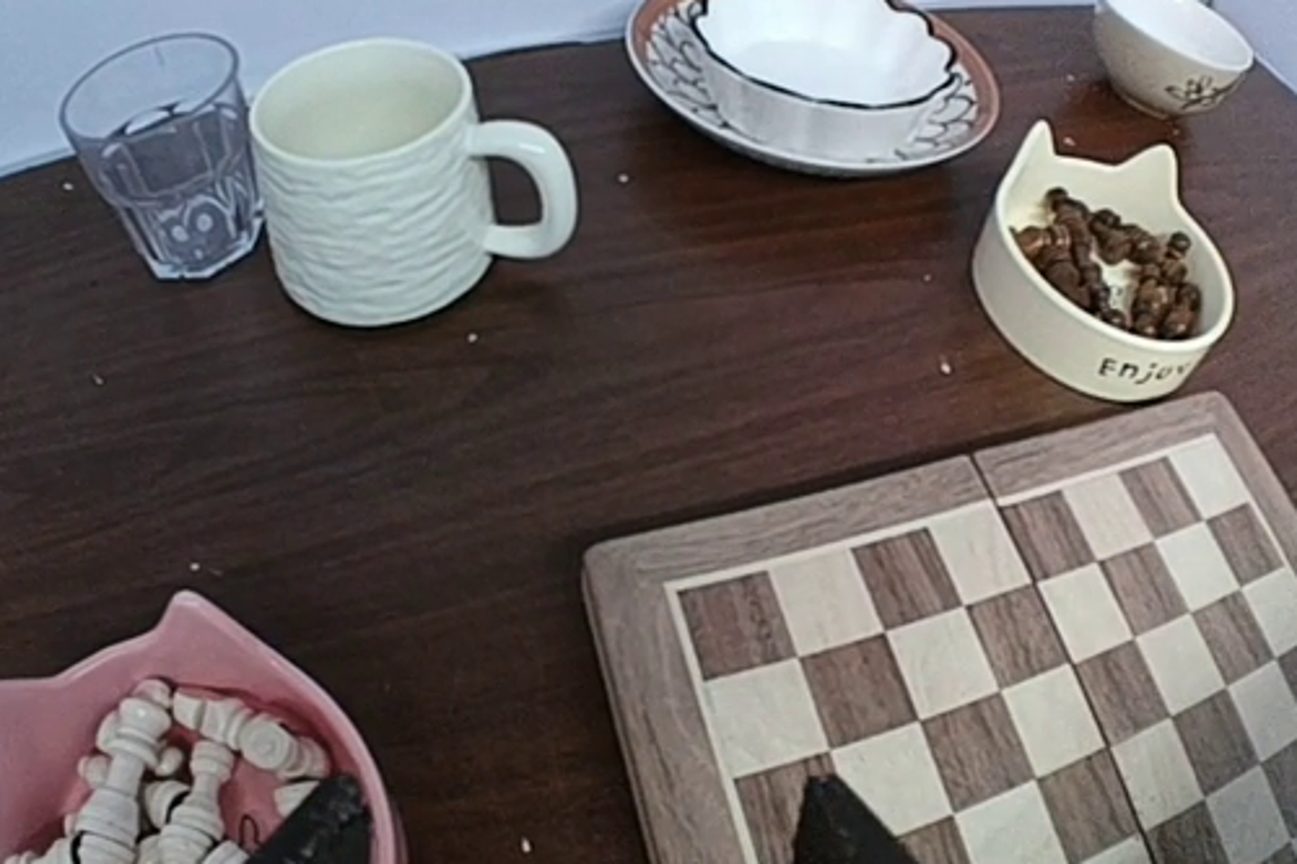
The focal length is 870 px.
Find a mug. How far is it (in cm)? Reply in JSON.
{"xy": [372, 182], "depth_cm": 30.7}
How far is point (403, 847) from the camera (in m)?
0.223
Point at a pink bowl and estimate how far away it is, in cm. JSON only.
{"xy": [1, 784], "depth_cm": 19.8}
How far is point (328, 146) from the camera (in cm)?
36.0
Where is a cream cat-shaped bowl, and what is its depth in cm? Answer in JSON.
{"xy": [1033, 304], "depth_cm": 33.8}
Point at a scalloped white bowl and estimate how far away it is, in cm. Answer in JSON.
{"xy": [823, 45], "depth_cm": 47.1}
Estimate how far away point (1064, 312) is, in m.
0.323
